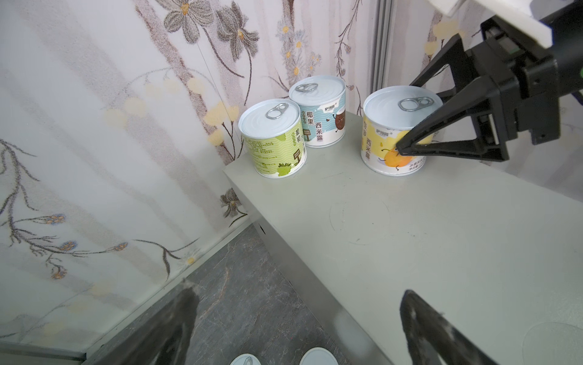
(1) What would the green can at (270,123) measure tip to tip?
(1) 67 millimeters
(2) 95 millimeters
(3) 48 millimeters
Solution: 2
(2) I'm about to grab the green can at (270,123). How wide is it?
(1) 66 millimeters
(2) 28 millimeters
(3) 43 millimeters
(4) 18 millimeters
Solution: 1
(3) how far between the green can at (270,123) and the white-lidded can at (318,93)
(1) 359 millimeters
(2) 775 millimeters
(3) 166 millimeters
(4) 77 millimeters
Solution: 4
